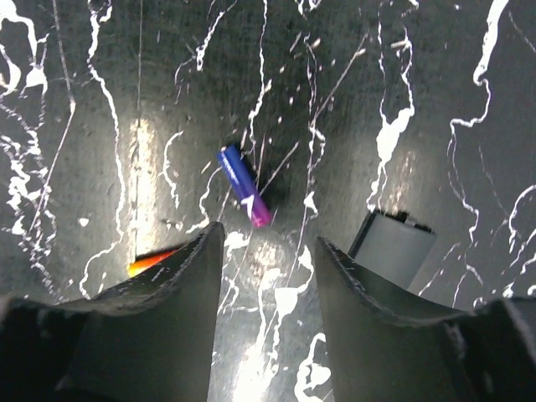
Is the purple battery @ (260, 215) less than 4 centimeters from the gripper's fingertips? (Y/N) Y
